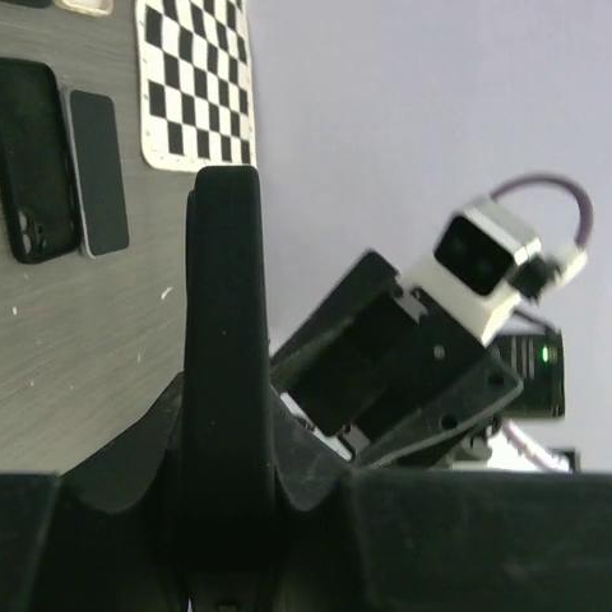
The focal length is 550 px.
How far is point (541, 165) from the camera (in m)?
0.741
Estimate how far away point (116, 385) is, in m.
0.555
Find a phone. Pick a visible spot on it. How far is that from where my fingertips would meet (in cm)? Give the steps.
Where the fingertips would meet: pixel (216, 375), depth ≈ 14.9 cm
Phone: pixel (101, 176), depth ≈ 50.6 cm
Forward = object depth - fingertip depth = 50.6 - 14.9 = 35.7 cm
Right of the fingertips ≈ -11.4 cm
Down from the fingertips ≈ -13.9 cm
Distance = √(forward² + right² + down²) = √(35.7² + (-11.4)² + (-13.9)²) = 40.0 cm
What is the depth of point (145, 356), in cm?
60.4
